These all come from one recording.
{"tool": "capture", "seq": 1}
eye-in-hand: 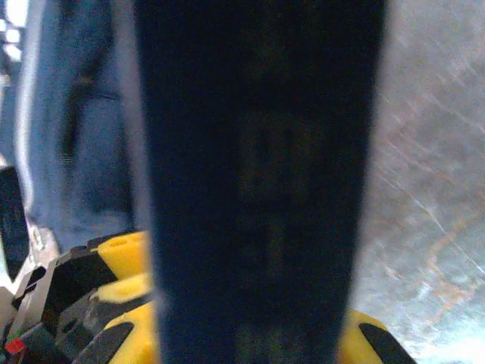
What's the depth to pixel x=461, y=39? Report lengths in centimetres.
around 11.8 cm
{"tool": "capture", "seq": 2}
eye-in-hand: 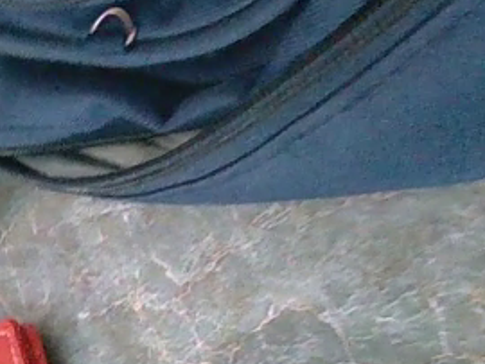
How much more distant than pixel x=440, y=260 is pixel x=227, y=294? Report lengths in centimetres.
around 3.0 cm
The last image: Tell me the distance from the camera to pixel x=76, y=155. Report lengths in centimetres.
around 19.0 cm
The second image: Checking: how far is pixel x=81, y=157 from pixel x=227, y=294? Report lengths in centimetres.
around 5.5 cm
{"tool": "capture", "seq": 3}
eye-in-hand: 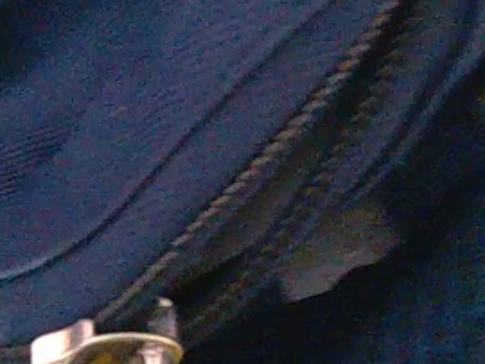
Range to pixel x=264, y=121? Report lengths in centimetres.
around 8.7 cm
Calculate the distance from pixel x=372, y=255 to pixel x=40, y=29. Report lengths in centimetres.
around 7.0 cm
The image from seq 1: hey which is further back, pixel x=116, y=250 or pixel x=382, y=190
pixel x=116, y=250
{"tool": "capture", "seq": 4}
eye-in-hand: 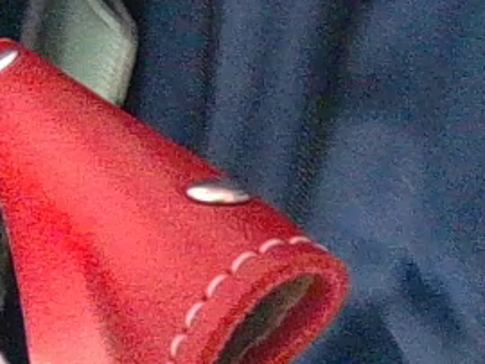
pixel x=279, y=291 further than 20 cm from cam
no
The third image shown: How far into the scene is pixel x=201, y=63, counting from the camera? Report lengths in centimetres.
around 8.7 cm
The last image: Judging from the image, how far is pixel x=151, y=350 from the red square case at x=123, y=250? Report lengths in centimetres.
around 1.3 cm
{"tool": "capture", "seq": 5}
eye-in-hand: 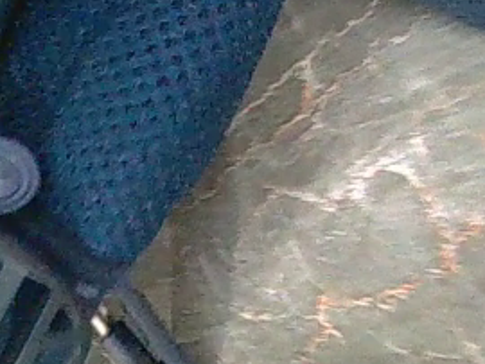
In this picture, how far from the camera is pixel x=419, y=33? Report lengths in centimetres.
around 17.0 cm
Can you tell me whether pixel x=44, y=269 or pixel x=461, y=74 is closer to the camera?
pixel x=44, y=269
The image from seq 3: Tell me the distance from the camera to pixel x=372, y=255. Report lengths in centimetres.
around 13.1 cm
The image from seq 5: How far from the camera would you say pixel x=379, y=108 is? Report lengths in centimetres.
around 17.0 cm
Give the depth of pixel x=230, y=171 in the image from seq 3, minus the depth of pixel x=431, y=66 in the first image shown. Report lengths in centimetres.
-3.7 cm
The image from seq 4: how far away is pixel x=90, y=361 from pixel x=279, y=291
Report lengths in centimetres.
around 3.9 cm
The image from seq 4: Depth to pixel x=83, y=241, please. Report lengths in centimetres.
around 8.6 cm
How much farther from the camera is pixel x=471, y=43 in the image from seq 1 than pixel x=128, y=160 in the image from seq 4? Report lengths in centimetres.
3.0 cm
